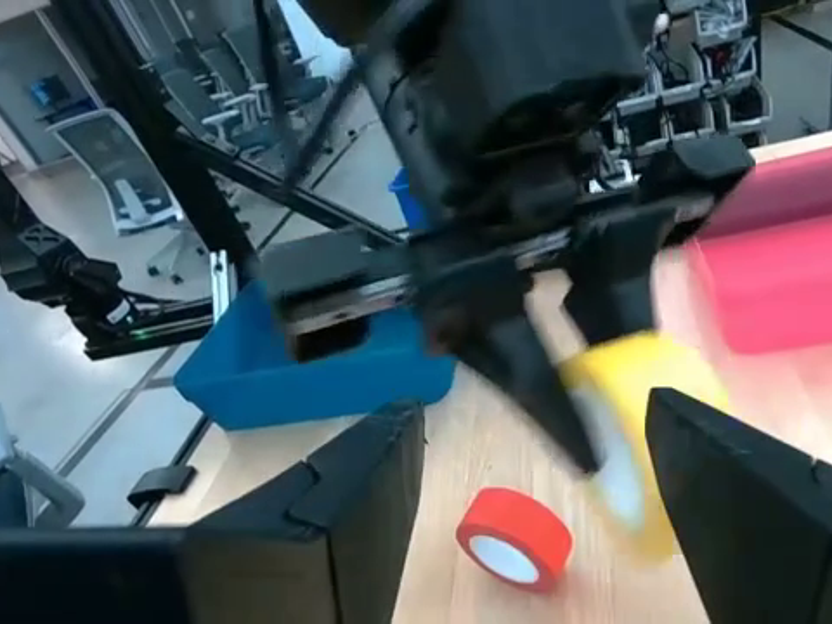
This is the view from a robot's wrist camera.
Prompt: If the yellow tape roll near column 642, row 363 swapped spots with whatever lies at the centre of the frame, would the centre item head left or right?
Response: right

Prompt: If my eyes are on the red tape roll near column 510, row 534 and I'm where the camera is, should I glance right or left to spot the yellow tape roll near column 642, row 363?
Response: right

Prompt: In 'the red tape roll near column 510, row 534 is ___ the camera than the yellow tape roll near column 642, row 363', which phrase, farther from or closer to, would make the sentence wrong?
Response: closer to

